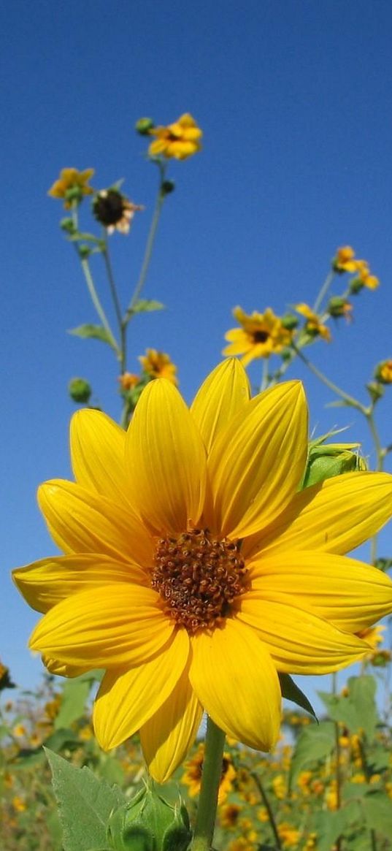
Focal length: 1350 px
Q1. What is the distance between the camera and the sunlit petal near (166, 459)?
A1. From the lens, the sunlit petal near (166, 459) is about 0.327 m away.

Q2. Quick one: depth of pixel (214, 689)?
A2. Measured from the camera, pixel (214, 689) is 0.306 m away.

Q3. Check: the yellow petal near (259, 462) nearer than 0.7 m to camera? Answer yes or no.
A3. Yes

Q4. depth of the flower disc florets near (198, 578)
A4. From where the picture was taken, the flower disc florets near (198, 578) are about 0.332 m away.

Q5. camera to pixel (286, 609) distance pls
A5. Pixel (286, 609) sits 0.312 m from the camera.

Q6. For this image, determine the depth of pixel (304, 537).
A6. The z-distance from the camera to pixel (304, 537) is 0.318 m.

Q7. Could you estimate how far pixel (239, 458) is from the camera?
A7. The camera's distance to pixel (239, 458) comes out to 0.326 m.

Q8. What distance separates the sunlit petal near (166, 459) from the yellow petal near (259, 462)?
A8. Taking depth into account, the sunlit petal near (166, 459) and the yellow petal near (259, 462) are 0.023 m apart.

